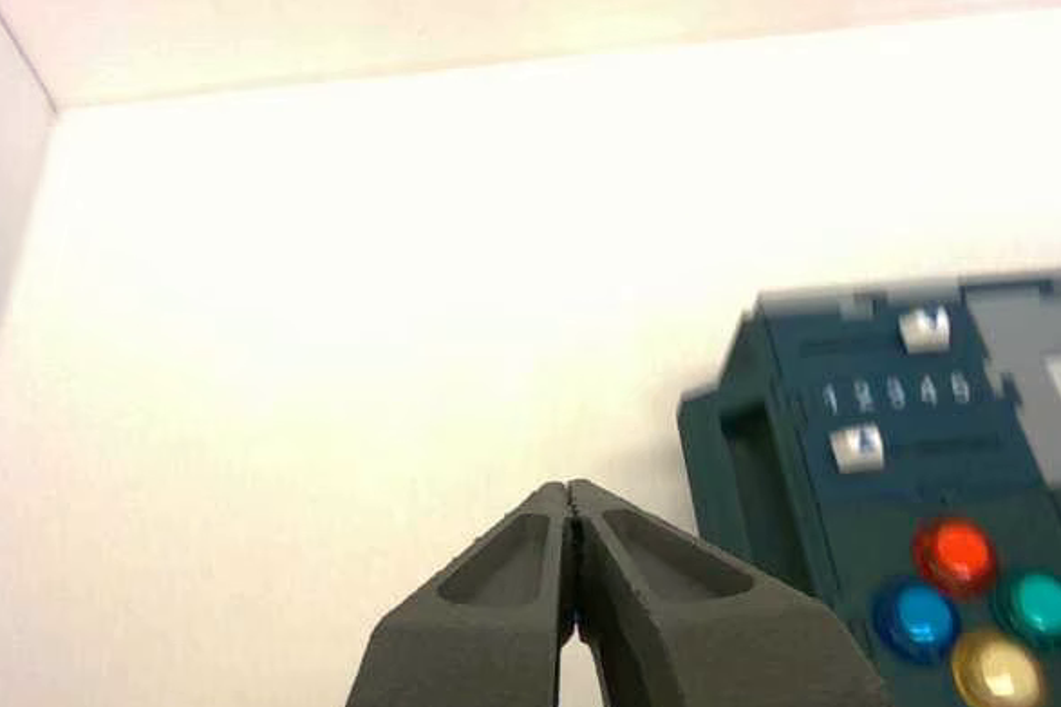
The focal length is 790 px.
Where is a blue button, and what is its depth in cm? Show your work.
Location: (915, 612)
Endpoints: (891, 647), (942, 596)
Apparent size = √((942 - 891)² + (647 - 596)²) = 72 px
Actual size ≈ 2.9 cm
Depth = focal length × actual size / apparent size = 790 × 2.9 / 72 = 31.8 cm
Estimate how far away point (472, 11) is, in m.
0.562
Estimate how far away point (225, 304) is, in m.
0.497
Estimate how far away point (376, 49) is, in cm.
57.9
